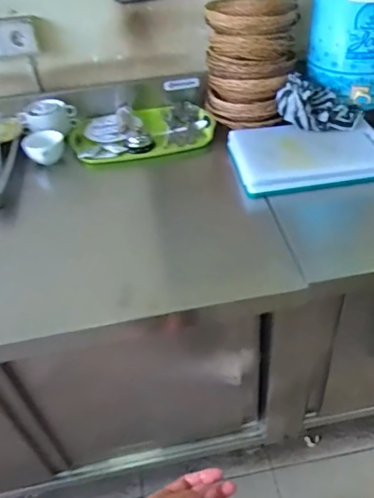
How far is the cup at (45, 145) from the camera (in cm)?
111.1
